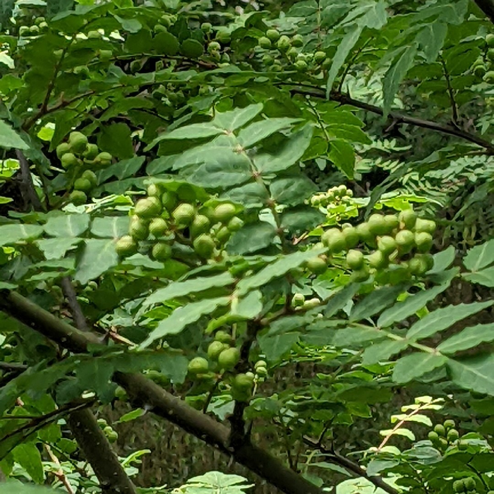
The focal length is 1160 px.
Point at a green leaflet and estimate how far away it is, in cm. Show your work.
Position in the image: (187, 288)
Edges: (142, 303), (232, 276)
Span in the image = sqrt((232 - 142)**2 + (303 - 276)**2) = 94 px
Actual span ~ 2.2 cm
Distance = focal length * actual span / span in the image = 1160 * 2.2 / 94 = 27.1 cm
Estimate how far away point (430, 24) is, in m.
0.351
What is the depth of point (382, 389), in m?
0.339
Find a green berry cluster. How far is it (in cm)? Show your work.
Position in the image: (178, 224)
Edges: (118, 240), (241, 220)
Span in the image = sqrt((241 - 118)**2 + (240 - 220)**2) = 125 px
Actual span ~ 3.2 cm
Distance = focal length * actual span / span in the image = 1160 * 3.2 / 125 = 29.7 cm
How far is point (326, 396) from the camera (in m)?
0.355
